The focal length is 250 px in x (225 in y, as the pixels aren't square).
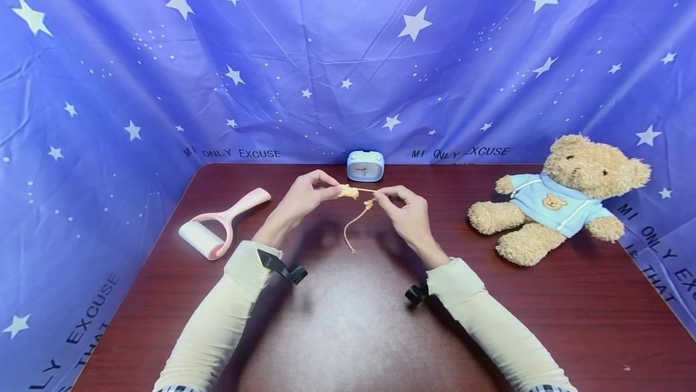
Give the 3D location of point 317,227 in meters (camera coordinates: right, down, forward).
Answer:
(-0.061, 0.078, 0.570)

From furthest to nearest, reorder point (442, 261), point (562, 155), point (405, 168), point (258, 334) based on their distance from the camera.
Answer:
point (405, 168) → point (562, 155) → point (258, 334) → point (442, 261)

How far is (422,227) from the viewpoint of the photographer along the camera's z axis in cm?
41.0

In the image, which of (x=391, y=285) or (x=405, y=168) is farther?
(x=405, y=168)

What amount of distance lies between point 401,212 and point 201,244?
410 millimetres

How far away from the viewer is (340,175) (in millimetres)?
724

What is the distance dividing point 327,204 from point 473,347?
409 millimetres

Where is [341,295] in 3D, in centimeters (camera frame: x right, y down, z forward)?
(-0.6, 20.7, 47.8)

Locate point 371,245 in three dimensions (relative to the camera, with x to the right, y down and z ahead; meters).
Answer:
(0.058, 0.118, 0.550)

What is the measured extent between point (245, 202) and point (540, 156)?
0.75 meters

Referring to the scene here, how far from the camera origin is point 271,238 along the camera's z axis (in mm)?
376

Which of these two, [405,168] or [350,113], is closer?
[350,113]

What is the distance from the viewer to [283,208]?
389 mm

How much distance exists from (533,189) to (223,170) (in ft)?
2.52

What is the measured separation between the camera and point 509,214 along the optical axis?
527 mm

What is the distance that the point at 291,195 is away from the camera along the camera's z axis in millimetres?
406

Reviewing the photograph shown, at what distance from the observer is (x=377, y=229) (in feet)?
1.89

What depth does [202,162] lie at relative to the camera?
713 mm

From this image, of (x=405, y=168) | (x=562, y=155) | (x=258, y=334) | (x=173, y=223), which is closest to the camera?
(x=258, y=334)

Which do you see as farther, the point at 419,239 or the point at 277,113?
the point at 277,113

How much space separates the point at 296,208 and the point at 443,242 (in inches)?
13.31

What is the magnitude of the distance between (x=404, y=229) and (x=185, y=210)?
0.51 meters

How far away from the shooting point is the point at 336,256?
0.53 meters
